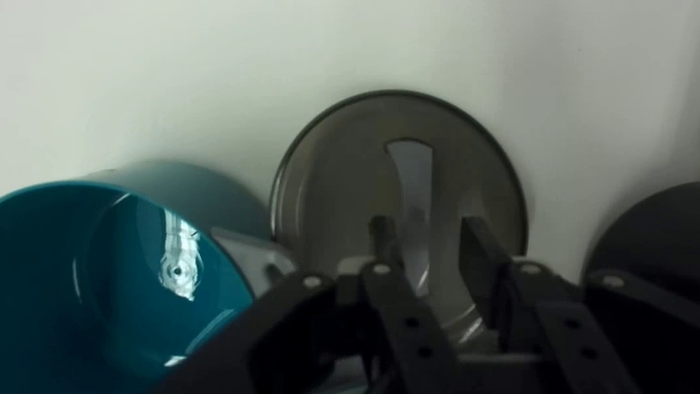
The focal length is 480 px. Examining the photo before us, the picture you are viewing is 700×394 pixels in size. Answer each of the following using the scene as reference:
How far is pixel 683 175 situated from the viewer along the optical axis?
227 mm

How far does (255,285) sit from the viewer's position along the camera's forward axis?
0.504ft

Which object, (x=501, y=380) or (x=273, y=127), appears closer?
(x=501, y=380)

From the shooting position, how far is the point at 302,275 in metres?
0.12

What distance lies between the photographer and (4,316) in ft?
0.62

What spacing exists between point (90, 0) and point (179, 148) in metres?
0.08

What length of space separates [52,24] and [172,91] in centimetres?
6.1

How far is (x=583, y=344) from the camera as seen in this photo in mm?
93

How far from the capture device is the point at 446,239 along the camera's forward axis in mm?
229

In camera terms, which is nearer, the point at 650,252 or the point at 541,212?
the point at 650,252

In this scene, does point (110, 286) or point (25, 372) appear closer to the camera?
point (25, 372)

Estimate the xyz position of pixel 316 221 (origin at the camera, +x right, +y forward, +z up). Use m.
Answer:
(-0.016, 0.229, -0.012)

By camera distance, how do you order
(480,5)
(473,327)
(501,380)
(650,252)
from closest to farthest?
(501,380) < (650,252) < (480,5) < (473,327)

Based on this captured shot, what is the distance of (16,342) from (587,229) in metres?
0.26

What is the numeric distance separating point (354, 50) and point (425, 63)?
0.107 ft

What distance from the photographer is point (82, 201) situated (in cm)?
20.5

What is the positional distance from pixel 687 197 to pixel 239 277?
0.596 feet

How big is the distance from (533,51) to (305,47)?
0.10 metres

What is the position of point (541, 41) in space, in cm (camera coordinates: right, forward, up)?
(8.5, 21.5, 6.9)

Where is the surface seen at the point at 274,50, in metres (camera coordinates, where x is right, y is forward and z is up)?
(-0.035, 0.217, 0.066)

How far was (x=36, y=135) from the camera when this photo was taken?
0.23 m

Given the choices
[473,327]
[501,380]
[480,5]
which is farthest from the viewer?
[473,327]

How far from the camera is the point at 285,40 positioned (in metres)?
0.22
